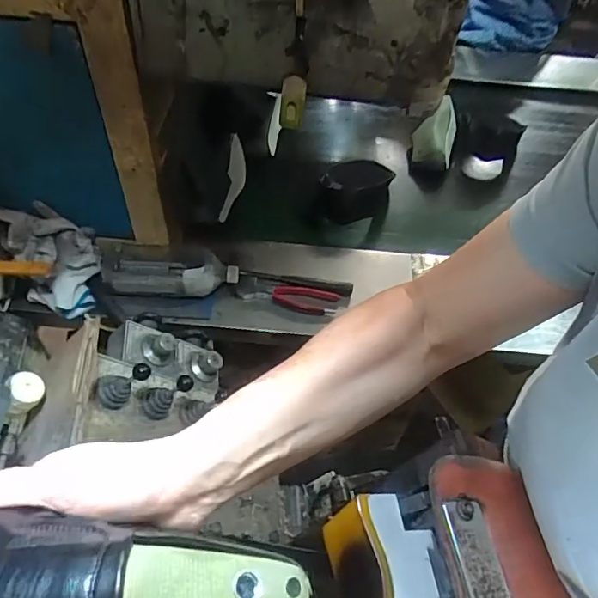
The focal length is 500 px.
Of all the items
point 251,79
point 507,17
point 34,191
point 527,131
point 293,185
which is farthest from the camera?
point 507,17

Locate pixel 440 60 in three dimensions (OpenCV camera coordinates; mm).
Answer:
(184, -310, 646)

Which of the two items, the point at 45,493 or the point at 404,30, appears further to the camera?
the point at 404,30

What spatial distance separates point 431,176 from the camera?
132.1cm

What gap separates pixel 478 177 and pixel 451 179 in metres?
0.09

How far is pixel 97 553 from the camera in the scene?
229 millimetres

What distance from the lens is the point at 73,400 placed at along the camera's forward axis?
534 millimetres

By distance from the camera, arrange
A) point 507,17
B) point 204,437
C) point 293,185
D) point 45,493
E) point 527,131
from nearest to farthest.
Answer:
point 45,493
point 204,437
point 293,185
point 527,131
point 507,17

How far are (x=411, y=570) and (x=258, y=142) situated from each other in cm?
111.9

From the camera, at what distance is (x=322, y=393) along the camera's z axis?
0.35 metres

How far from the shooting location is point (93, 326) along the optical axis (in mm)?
593

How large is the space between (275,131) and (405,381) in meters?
1.02

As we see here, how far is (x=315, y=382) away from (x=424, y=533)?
12.3 cm

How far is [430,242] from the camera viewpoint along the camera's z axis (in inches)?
45.30

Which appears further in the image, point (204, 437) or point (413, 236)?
point (413, 236)

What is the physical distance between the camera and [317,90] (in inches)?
26.65

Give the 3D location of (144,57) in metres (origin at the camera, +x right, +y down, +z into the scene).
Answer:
(-0.208, -0.324, 0.669)

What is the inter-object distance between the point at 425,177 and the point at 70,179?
0.87 meters

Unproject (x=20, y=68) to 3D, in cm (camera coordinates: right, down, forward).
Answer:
(-35.7, -29.6, 63.8)

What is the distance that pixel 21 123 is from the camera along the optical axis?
2.379 ft

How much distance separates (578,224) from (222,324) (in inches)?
25.78

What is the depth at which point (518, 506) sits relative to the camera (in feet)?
1.17

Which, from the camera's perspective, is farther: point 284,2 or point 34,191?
point 34,191
